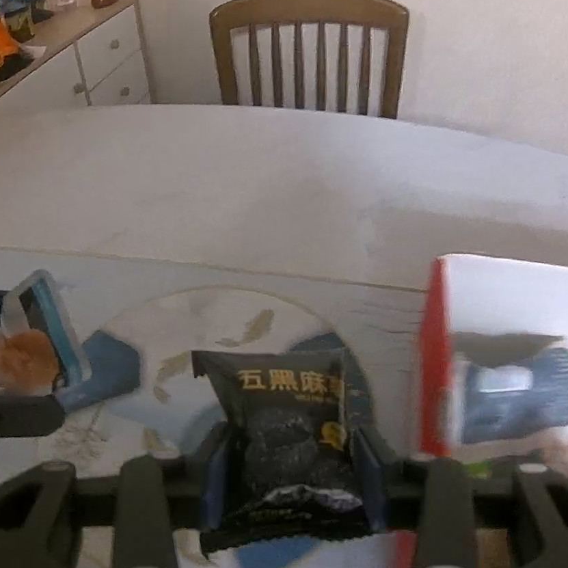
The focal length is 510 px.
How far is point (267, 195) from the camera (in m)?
0.491
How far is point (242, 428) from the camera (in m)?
0.123
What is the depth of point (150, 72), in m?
1.156
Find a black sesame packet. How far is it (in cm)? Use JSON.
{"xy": [292, 482], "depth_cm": 11.6}
